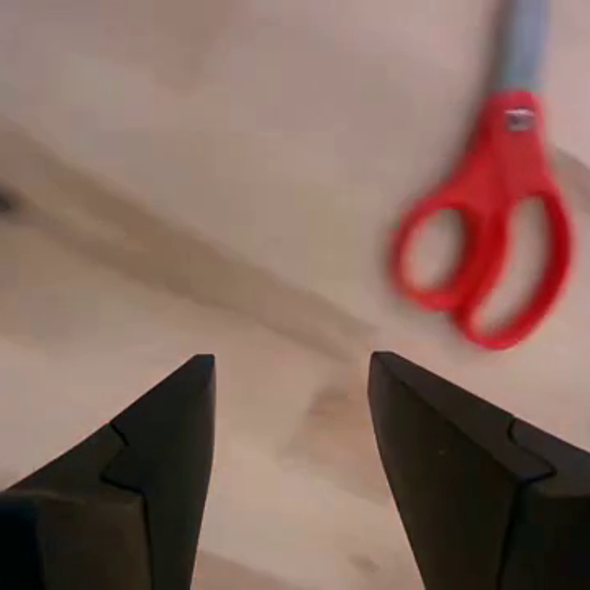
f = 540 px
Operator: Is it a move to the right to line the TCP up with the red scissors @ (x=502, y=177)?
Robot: yes
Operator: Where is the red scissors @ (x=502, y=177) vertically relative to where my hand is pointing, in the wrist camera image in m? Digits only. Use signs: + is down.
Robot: -0.032
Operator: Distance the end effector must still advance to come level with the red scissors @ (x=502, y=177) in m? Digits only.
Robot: 0.063
